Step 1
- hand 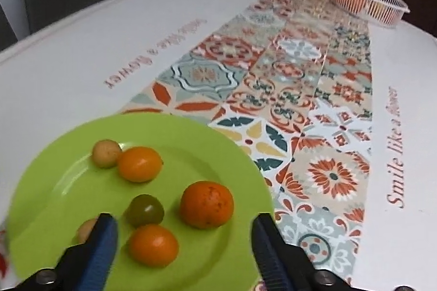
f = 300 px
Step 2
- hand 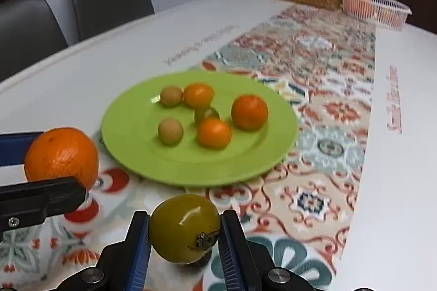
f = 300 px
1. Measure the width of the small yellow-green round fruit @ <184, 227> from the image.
0.027m
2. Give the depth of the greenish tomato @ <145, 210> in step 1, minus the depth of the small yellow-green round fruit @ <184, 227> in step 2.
0.115m
